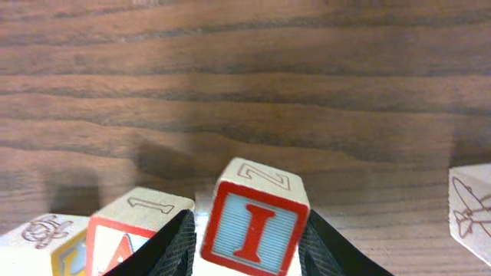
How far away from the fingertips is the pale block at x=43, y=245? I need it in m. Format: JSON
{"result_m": 0.08}
